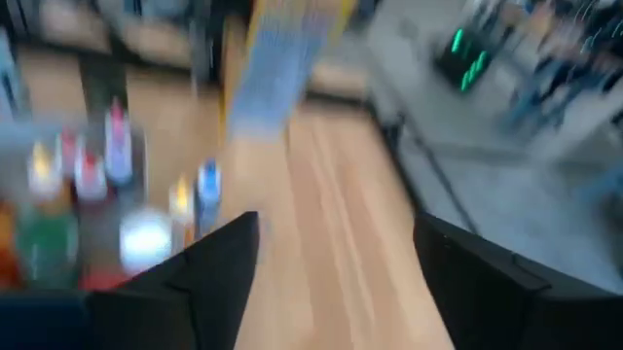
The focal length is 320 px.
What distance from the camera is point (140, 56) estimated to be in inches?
23.70

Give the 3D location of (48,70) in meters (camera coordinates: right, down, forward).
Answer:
(-0.436, -0.171, 0.523)

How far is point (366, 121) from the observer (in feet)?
2.473

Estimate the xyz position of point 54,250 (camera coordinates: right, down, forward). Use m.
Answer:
(-0.218, 0.066, 0.268)

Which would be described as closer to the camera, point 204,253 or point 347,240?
point 204,253

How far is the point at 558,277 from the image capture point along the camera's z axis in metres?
0.063

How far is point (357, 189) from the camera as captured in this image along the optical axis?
1.929 feet

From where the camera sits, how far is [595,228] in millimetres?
2421

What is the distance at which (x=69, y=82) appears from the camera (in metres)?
0.523

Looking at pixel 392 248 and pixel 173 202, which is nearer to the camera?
pixel 173 202

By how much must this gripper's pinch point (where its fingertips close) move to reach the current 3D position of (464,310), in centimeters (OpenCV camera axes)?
(2.8, 1.6, -3.1)

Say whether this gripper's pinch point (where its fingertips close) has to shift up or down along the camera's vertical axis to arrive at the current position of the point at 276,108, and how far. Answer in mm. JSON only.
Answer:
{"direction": "up", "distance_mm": 60}

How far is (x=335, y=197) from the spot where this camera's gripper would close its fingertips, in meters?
0.447

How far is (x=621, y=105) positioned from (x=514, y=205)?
82.74 inches

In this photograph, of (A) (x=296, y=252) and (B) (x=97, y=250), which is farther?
(A) (x=296, y=252)

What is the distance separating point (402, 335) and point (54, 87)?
65.2 cm

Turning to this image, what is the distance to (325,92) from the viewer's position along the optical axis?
0.747 m

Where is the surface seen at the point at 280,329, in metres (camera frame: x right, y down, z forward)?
(-0.035, 0.190, 0.382)

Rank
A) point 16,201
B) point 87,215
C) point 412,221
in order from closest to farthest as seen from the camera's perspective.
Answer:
1. point 16,201
2. point 87,215
3. point 412,221

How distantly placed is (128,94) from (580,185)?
3.563m

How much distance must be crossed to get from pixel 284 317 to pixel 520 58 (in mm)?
3516

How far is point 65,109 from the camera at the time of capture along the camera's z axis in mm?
484

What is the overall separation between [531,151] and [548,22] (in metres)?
1.123

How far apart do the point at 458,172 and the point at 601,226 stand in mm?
1288

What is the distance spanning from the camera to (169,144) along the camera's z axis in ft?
1.675

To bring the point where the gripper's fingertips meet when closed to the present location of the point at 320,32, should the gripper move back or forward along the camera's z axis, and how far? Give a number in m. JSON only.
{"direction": "forward", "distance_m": 0.041}

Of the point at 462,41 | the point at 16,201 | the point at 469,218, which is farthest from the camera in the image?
the point at 462,41
